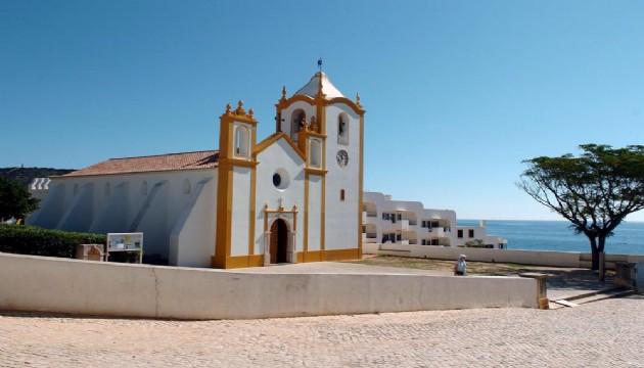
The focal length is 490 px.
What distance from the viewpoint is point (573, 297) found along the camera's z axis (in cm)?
1772

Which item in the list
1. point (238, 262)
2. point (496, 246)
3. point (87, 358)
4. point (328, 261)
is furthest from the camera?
point (496, 246)

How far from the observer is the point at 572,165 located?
25.2 metres

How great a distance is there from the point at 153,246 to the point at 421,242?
38474 millimetres

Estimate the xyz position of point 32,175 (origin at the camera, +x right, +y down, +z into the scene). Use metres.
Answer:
(-34.33, -1.03, 58.41)

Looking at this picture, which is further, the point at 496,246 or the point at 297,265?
the point at 496,246

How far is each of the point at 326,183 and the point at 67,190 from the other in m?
16.0

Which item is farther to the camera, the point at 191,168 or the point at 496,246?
the point at 496,246

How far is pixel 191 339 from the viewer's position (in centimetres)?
859

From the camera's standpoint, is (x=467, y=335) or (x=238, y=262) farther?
(x=238, y=262)

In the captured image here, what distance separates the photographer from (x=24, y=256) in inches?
352

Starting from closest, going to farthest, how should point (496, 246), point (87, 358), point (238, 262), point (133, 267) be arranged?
point (87, 358) < point (133, 267) < point (238, 262) < point (496, 246)

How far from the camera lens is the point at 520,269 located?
25.5 metres

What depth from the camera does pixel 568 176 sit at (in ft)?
84.0

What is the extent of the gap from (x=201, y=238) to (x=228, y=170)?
10.4 feet

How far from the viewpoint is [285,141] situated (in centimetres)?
2448

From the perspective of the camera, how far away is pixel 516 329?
37.6 ft

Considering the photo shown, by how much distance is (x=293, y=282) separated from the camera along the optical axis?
11.4 metres

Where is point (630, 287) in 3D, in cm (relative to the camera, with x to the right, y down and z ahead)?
(1283, 432, 2053)

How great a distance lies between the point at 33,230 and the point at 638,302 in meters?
23.0

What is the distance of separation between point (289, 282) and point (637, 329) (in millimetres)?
9135

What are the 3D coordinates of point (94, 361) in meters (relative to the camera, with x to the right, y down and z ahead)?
(-3.19, 2.48, 6.91)

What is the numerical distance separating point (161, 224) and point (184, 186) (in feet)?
7.23
